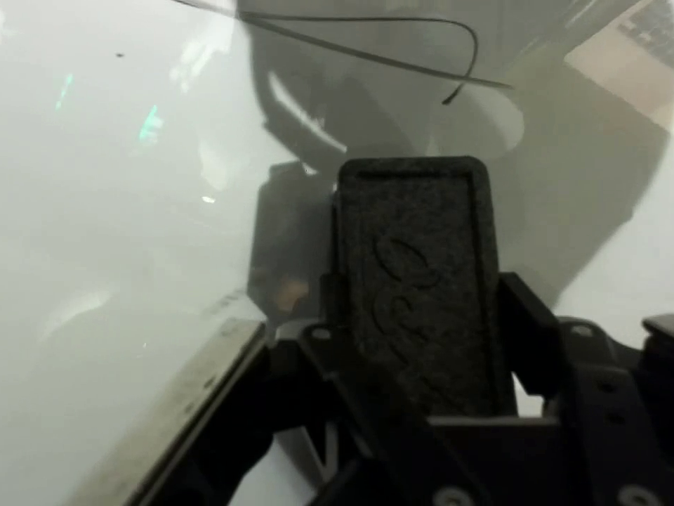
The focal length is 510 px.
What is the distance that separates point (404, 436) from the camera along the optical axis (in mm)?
82

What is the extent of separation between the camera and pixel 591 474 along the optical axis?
7.4 cm

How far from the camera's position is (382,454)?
7.8 cm

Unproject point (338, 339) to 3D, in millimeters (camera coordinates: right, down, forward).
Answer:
(0, 20, 121)

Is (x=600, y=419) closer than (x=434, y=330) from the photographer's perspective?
Yes

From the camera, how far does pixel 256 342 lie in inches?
4.57

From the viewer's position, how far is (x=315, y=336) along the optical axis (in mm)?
122

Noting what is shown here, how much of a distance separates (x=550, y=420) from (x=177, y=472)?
0.068 m

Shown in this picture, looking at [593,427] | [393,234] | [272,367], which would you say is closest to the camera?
[593,427]

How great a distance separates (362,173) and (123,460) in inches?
4.54

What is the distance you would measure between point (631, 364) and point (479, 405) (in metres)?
0.042

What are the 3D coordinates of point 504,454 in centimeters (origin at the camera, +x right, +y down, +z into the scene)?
(2.9, 3.5, 8.9)

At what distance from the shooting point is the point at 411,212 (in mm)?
168

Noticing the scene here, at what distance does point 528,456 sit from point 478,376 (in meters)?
0.063

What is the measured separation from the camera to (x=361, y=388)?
9.5 cm

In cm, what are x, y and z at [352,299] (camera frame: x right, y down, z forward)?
(0.5, 1.4, 15.4)

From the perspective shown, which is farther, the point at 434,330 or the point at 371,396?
the point at 434,330

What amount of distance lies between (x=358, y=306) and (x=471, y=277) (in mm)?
38

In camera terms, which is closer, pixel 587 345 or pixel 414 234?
pixel 587 345

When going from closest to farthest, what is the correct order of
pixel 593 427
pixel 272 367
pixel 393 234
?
pixel 593 427
pixel 272 367
pixel 393 234

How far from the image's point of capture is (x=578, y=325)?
128 mm

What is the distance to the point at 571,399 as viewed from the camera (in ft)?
0.311
